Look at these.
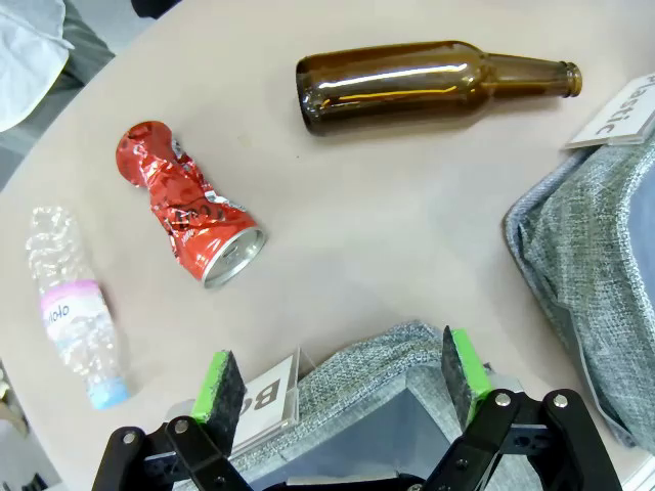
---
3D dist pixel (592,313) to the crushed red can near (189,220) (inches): 9.0
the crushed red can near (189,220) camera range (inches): 8.4
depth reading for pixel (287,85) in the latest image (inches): 10.4
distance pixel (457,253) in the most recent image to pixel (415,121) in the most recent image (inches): 3.5
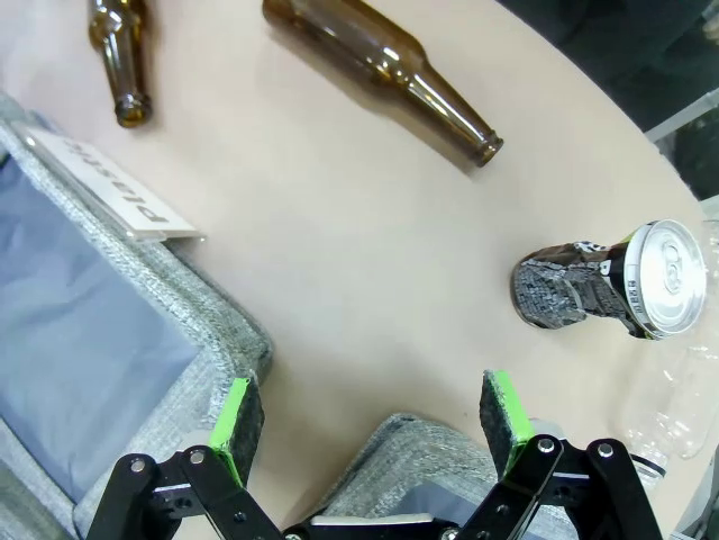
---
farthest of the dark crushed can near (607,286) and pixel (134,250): dark crushed can near (607,286)
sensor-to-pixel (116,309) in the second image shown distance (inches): 8.9
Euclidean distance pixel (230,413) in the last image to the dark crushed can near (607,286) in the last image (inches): 7.0
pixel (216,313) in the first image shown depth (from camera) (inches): 10.0
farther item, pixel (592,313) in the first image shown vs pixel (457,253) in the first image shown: pixel (457,253) in the first image shown
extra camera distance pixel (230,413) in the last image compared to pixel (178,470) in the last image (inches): 0.9
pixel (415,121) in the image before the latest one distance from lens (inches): 8.7
